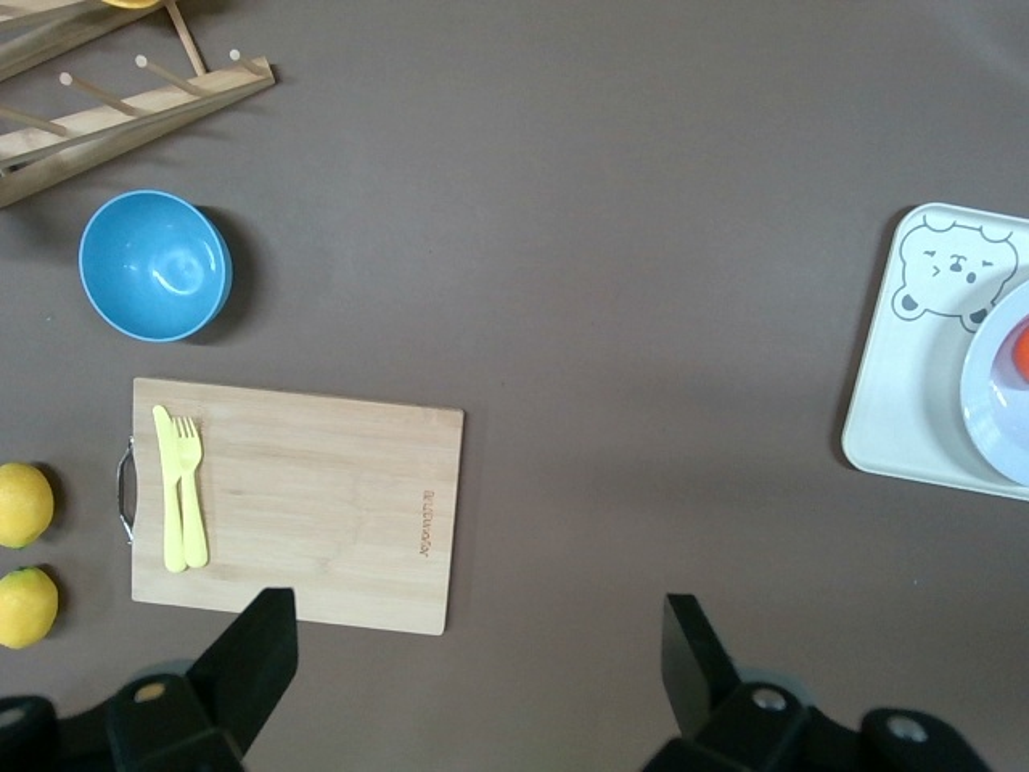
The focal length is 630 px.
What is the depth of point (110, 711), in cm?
10.1
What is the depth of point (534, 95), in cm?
58.1
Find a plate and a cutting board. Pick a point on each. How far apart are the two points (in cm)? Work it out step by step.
Plate: at (994, 393), depth ≈ 61.4 cm
Cutting board: at (327, 491), depth ≈ 62.3 cm
Gap across the image ≈ 67.2 cm
Depth gap = 62.3 − 61.4 = 0.9 cm
Total distance = √(gap across the image² + depth gap²) = √(67.2² + 0.9²) = 67.2 cm
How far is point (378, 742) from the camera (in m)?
0.674
